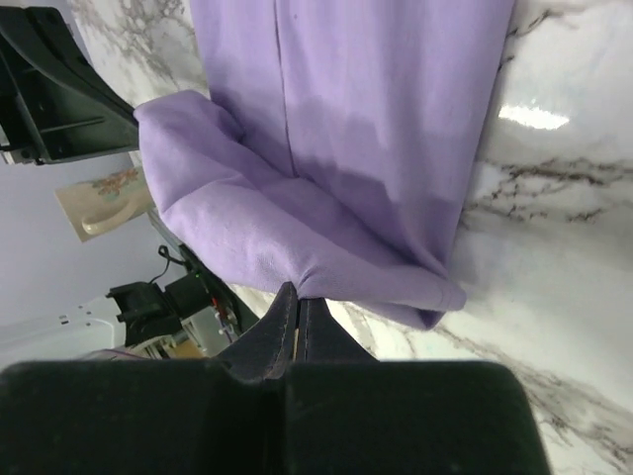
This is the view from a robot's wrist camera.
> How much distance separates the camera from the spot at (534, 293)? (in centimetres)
approximately 15.8 centimetres
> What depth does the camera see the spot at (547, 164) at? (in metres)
approximately 0.131 metres
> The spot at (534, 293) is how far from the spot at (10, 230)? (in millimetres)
approximately 818 millimetres
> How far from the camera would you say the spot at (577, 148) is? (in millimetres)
approximately 121 millimetres
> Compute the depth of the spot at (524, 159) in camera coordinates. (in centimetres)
approximately 13.6 centimetres
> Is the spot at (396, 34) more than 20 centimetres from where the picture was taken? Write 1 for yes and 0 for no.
0
